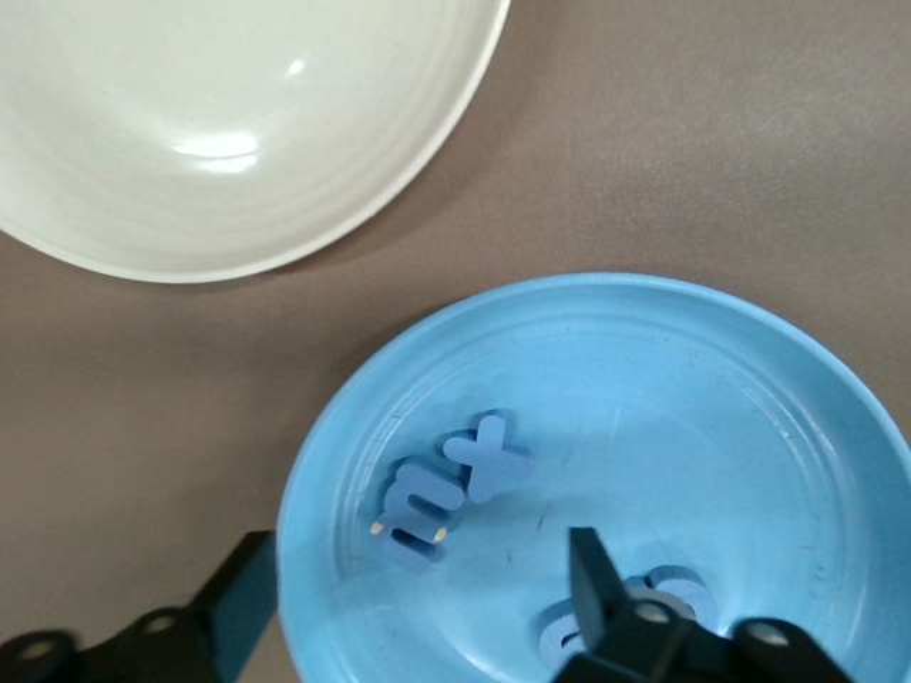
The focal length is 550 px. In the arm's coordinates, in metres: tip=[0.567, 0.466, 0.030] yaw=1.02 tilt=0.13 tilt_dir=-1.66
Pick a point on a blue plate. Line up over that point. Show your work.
Blue plate: at (740, 386)
Going straight down, the gripper lands at: (433, 509)
Error right in the picture ~ 0.097 m
Error up in the picture ~ 0.044 m
Picture right, in the arm's axes = (cos(yaw), sin(yaw)) = (cos(1.02), sin(1.02)) = (0.523, 0.852)
Picture up, in the arm's axes = (-sin(yaw), cos(yaw)) = (-0.852, 0.523)
Move = error right * picture right + error up * picture up = 0.097 * (0.523, 0.852) + 0.044 * (-0.852, 0.523) = (0.013, 0.106) m
Goal = tip + move = (0.567, 0.466) + (0.013, 0.106) = (0.580, 0.572) m
Length of the move = sqrt(0.013**2 + 0.106**2) = 0.107 m
Lined up already (within 0.02 m)? 0.107 >= 0.02, so no
